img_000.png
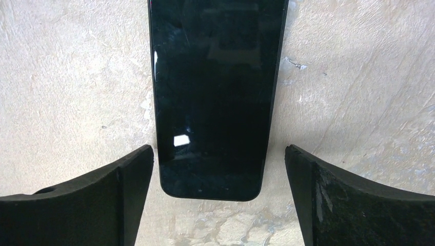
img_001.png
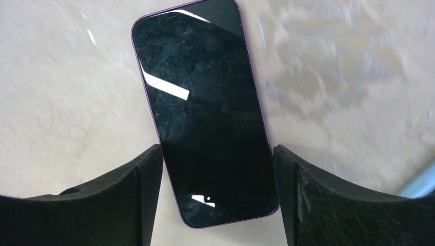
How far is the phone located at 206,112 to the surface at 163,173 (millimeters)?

approx. 54 mm

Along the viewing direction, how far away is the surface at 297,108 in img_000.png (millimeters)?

approx. 140 mm

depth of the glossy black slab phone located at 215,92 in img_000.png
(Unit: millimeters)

approx. 132 mm

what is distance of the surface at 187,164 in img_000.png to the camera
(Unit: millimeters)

approx. 151 mm

